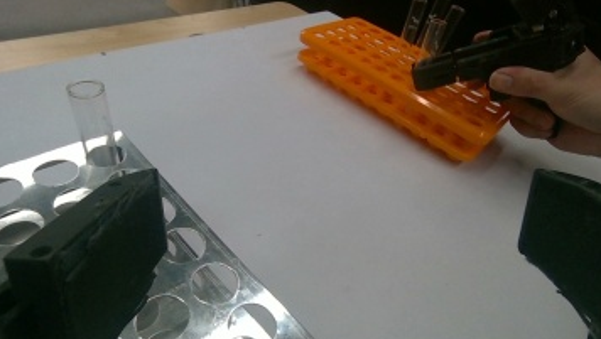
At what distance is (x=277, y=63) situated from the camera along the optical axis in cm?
46.2

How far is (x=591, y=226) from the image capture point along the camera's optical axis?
2.83 inches

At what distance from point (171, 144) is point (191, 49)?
0.597 ft

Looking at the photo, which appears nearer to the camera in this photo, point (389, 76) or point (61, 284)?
point (61, 284)

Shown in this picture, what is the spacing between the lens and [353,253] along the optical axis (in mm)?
264

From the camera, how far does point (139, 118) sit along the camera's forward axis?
326 millimetres

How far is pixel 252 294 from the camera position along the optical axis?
0.484 feet

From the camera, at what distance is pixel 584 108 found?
307 millimetres

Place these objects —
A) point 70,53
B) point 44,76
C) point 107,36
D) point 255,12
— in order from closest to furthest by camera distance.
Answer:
1. point 44,76
2. point 70,53
3. point 107,36
4. point 255,12

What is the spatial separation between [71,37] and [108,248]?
477 mm

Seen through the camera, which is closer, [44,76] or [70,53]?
[44,76]

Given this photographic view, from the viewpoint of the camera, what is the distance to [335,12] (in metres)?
1.32

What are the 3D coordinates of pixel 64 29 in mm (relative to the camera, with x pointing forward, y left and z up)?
(1648, 1062, 632)

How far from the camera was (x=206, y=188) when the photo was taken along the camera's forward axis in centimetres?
28.1

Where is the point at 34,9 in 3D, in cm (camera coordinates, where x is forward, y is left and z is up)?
(172.3, 125.3, 75.6)

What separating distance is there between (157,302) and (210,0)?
190.0 centimetres

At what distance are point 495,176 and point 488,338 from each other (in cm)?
19.1

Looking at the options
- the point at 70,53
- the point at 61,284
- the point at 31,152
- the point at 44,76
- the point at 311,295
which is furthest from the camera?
the point at 70,53

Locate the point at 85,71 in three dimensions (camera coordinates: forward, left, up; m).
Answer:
(0.362, 0.213, 0.097)

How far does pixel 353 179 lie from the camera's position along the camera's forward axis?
12.84 inches

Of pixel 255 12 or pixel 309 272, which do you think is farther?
pixel 255 12

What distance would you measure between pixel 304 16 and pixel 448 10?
0.849 ft

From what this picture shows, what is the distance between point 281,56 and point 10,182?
364 mm
